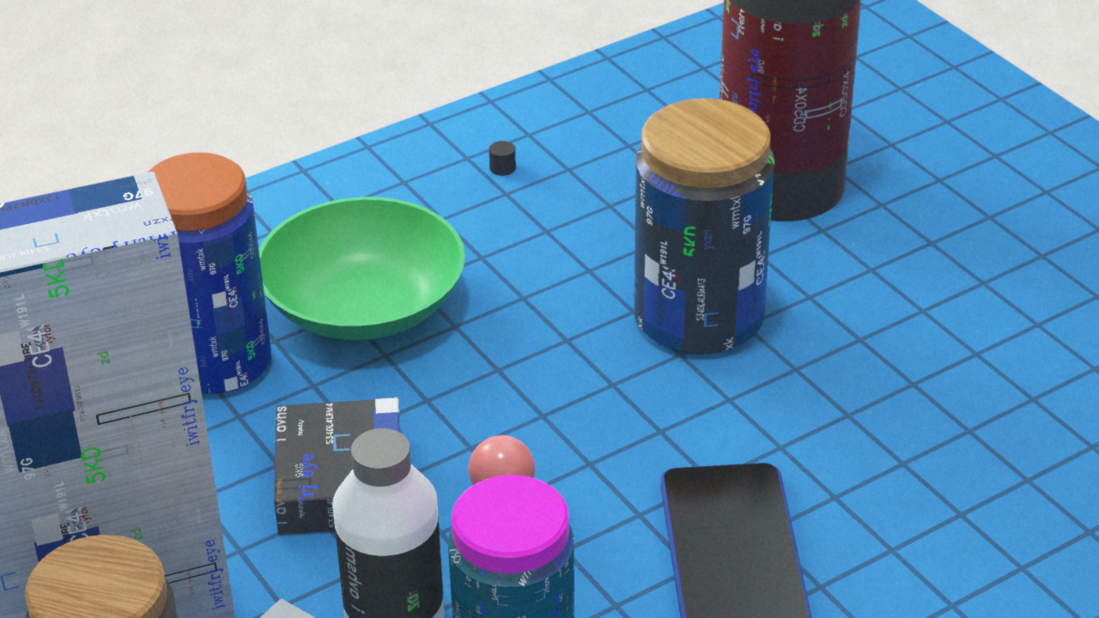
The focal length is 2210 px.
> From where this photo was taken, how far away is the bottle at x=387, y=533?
Estimated at 1.13 m.
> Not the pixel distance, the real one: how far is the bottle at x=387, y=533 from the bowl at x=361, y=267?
That's roughly 0.34 m.
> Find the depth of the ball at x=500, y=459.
Somewhere near 1.25 m.
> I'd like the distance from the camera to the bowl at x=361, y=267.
Looks like 1.44 m.
